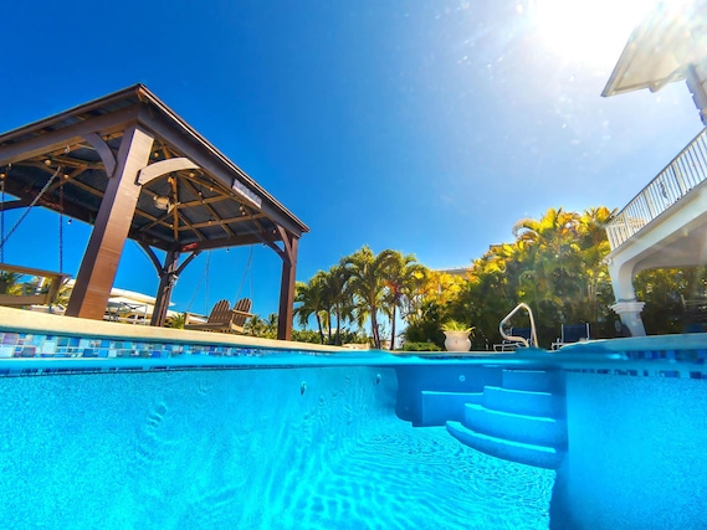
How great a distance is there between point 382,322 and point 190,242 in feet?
48.1

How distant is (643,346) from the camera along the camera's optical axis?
5.93 ft

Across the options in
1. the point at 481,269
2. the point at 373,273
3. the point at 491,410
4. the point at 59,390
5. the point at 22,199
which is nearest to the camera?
the point at 59,390

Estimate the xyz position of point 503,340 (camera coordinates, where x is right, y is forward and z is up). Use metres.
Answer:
(6.64, 13.32, -3.34)

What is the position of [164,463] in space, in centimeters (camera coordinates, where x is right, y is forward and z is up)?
(-104, 168, -110)

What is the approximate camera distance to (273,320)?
2910 cm

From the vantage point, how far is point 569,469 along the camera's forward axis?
2.70m

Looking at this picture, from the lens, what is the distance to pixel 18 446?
3.69ft

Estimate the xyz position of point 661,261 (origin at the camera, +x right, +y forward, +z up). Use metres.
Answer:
(8.33, 8.13, 0.10)

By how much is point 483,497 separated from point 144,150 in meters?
5.66

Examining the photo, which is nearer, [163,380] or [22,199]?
[163,380]

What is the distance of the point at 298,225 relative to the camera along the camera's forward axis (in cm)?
732

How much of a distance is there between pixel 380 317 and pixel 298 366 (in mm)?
17580

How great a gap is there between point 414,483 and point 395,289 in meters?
17.7

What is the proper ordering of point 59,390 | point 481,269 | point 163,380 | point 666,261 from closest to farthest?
point 59,390 → point 163,380 → point 666,261 → point 481,269

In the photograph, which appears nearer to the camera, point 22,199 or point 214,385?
point 214,385

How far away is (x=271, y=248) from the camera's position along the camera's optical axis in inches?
284

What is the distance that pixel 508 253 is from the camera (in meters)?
15.8

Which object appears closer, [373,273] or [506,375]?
[506,375]

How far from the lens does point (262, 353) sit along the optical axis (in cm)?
322

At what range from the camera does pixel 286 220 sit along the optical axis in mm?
7037

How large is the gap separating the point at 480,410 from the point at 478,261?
14.6m

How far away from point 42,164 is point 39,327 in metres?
6.38
